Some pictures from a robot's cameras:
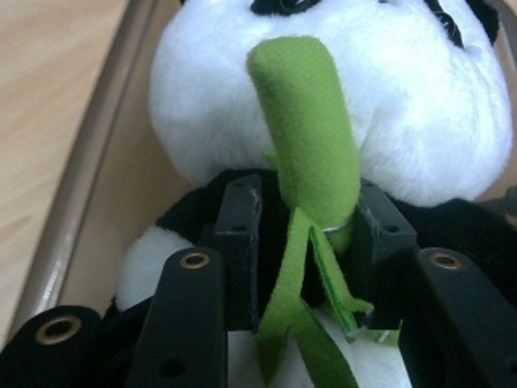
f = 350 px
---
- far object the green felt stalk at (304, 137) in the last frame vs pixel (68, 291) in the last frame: Pixel (68, 291) in the last frame.
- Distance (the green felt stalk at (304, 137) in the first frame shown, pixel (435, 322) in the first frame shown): 4.4 cm.
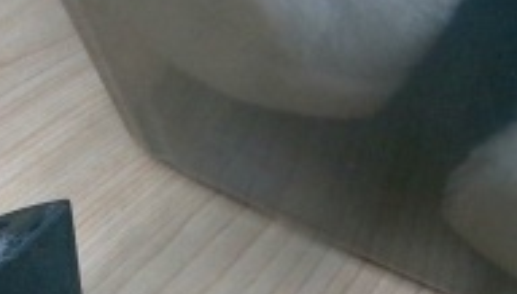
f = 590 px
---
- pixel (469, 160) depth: 9.8 cm.
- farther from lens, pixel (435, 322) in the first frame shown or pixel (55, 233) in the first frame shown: Pixel (55, 233) in the first frame shown.
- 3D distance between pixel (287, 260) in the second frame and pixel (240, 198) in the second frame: 2.4 cm.
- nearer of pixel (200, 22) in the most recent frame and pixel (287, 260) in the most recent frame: Pixel (200, 22) in the most recent frame.
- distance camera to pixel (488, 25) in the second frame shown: 9.4 cm.
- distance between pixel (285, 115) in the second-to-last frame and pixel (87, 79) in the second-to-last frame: 25.3 cm.
